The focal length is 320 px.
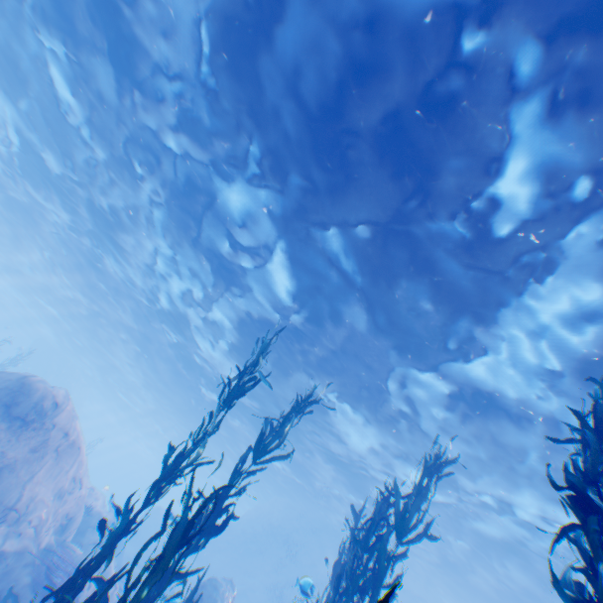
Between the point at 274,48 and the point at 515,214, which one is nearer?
the point at 515,214

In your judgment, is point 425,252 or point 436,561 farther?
point 436,561

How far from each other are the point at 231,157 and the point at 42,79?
1033 centimetres

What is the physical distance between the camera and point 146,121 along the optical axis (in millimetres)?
12016

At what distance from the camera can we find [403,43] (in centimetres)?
691

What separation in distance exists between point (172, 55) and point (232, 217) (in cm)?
524

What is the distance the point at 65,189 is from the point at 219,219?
38.6 ft

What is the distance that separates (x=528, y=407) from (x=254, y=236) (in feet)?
37.1

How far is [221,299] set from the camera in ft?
53.3

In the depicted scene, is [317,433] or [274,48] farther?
[317,433]

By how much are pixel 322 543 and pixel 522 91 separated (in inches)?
1275

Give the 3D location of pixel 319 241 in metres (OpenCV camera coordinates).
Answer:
(0.63, -2.07, 11.02)

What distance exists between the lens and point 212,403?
25662mm

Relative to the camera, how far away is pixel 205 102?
33.6 ft

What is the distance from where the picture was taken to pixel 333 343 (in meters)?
13.7

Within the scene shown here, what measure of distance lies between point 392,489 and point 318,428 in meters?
11.9

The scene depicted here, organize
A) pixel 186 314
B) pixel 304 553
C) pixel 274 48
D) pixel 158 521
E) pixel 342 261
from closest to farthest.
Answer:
1. pixel 274 48
2. pixel 342 261
3. pixel 186 314
4. pixel 304 553
5. pixel 158 521

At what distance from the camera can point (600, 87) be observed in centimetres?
583

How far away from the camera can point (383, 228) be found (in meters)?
9.55

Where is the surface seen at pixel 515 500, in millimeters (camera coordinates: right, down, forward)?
(9067, 8444, 13418)

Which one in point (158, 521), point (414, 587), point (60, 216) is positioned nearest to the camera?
point (60, 216)

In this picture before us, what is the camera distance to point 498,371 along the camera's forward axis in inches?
405

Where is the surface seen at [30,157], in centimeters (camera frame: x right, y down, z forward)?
(-1548, -823, 1814)
